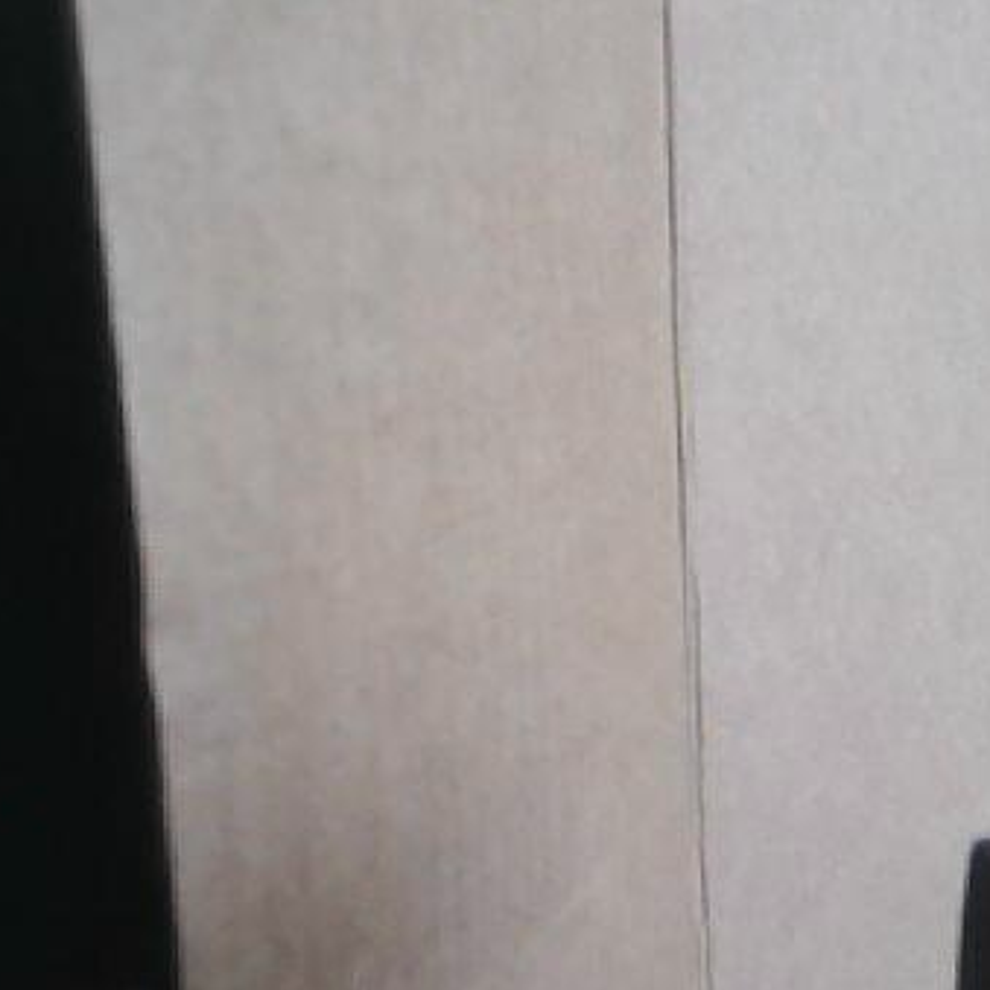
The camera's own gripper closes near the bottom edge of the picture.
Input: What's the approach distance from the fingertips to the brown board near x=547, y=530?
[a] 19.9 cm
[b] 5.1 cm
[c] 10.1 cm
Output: b
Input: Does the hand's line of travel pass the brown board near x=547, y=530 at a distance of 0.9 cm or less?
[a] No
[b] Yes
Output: a
